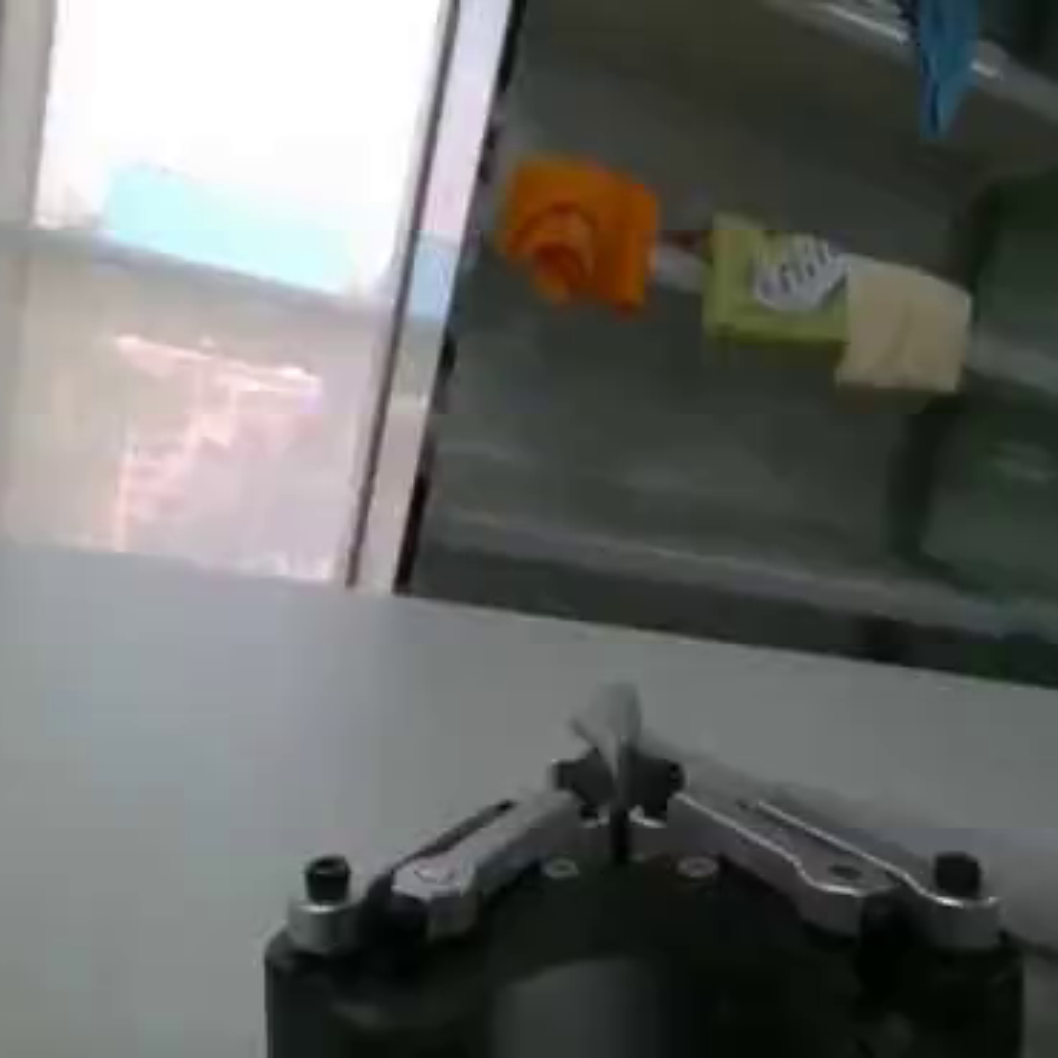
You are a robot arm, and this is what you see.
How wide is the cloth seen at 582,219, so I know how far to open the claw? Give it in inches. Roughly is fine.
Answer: 7 in
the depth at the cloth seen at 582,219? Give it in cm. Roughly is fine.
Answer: The cloth seen at 582,219 sits about 108 cm away.
